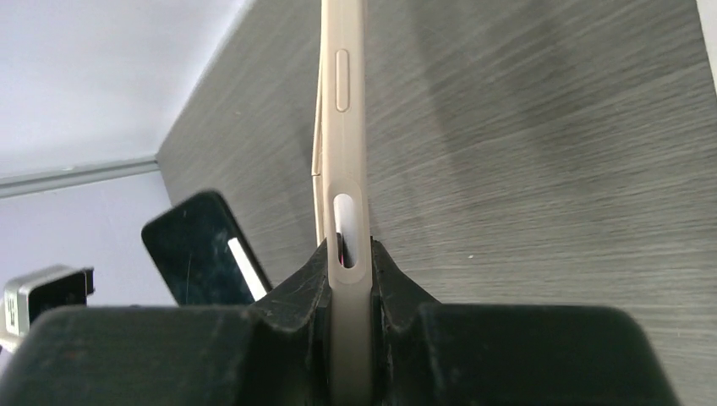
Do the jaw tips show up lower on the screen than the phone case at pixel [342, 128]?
yes
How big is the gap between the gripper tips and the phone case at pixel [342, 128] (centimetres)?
6.3 cm
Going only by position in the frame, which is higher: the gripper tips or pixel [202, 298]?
the gripper tips
